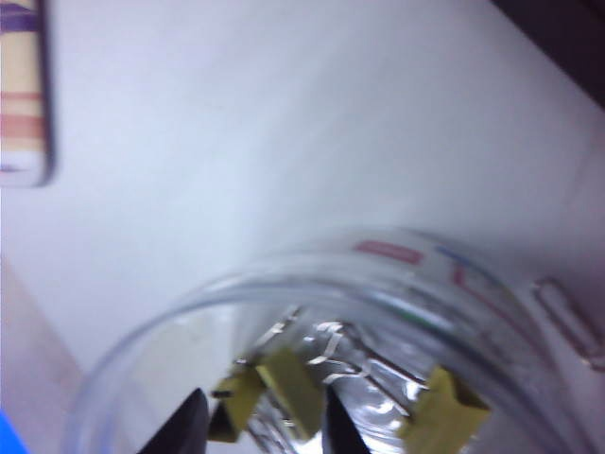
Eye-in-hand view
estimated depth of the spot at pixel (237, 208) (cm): 14
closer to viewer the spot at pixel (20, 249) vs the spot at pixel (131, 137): spot at pixel (131, 137)
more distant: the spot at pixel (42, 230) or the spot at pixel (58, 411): spot at pixel (58, 411)
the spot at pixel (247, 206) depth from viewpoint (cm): 14
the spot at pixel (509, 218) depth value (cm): 11
